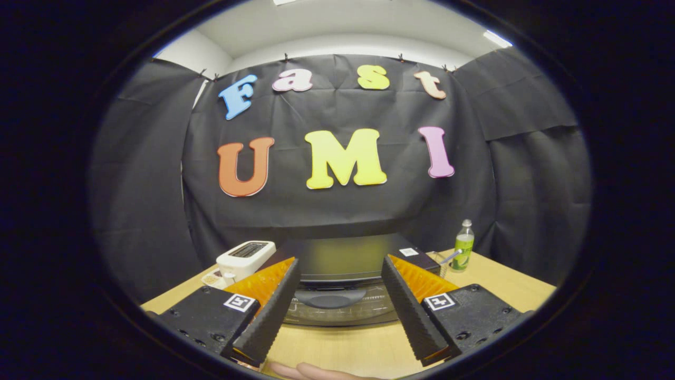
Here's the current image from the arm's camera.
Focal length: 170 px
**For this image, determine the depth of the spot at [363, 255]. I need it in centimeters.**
around 33 centimeters

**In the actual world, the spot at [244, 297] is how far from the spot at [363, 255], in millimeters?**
around 288 millimeters

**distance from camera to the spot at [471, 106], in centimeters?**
around 77 centimeters

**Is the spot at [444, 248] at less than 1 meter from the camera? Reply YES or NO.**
YES

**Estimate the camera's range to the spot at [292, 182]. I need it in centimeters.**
around 73 centimeters

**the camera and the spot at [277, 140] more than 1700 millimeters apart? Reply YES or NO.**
NO

